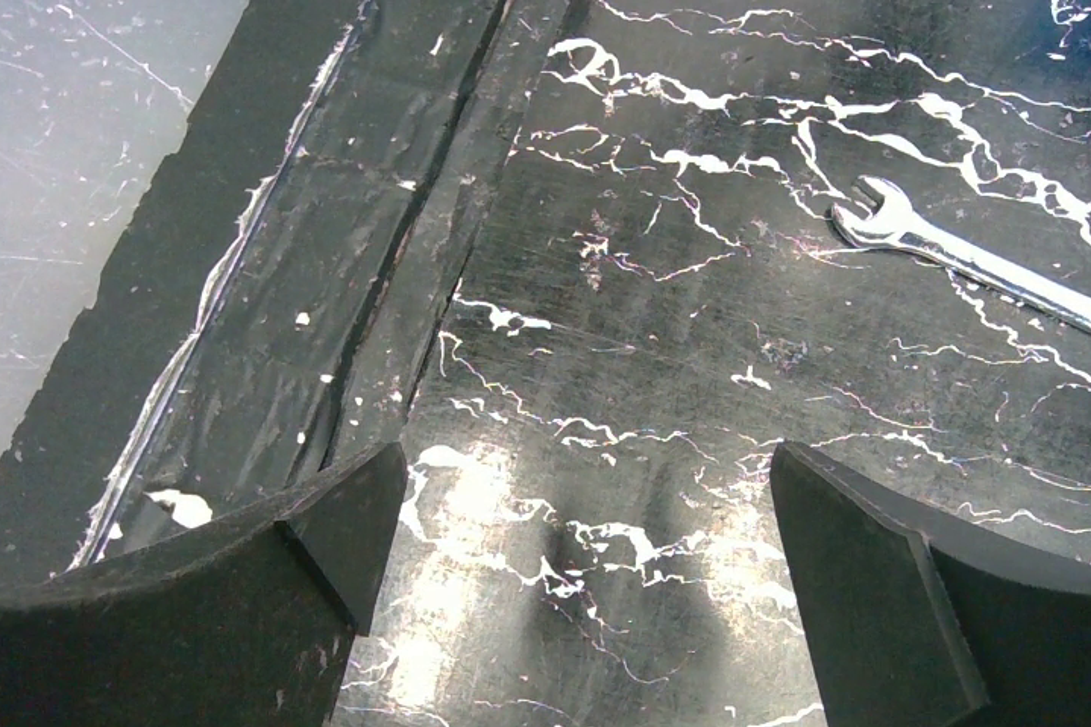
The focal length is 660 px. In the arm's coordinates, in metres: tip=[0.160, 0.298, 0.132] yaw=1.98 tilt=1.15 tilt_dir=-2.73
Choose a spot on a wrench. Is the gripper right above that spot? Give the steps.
Wrench: at (894, 228)
Going straight down, the gripper lands at: (588, 500)
Error right in the picture ≈ 0.134 m
Error up in the picture ≈ 0.114 m
Picture right, in the arm's axes = (cos(yaw), sin(yaw)) = (cos(1.98), sin(1.98)) = (-0.398, 0.917)
Picture up, in the arm's axes = (-sin(yaw), cos(yaw)) = (-0.917, -0.398)
Move = error right * picture right + error up * picture up = 0.134 * (-0.398, 0.917) + 0.114 * (-0.917, -0.398) = (-0.158, 0.078) m
Target = tip + move = (0.160, 0.298) + (-0.158, 0.078) = (0.002, 0.376) m
Length of the move = sqrt((-0.158)^2 + 0.078^2) = 0.176 m
Lined up (within 0.02 m)? 0.176 >= 0.02, so no
